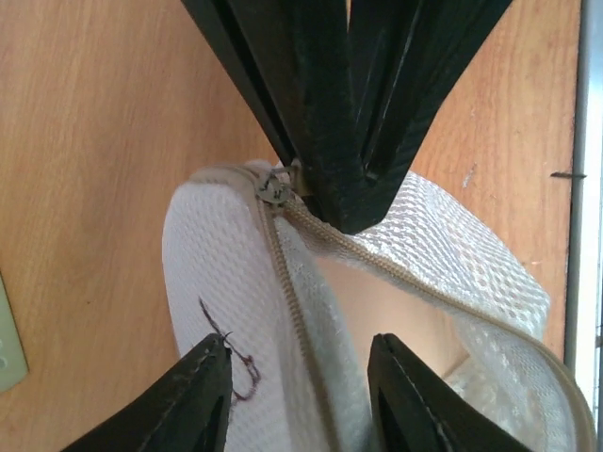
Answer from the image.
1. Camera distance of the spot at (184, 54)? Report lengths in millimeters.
301
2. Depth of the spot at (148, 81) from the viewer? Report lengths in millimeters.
306
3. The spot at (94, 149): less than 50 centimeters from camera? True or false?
True
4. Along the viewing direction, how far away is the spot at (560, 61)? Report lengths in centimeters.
23.0
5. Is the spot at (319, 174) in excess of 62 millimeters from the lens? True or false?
True
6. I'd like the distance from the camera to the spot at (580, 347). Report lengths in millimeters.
204
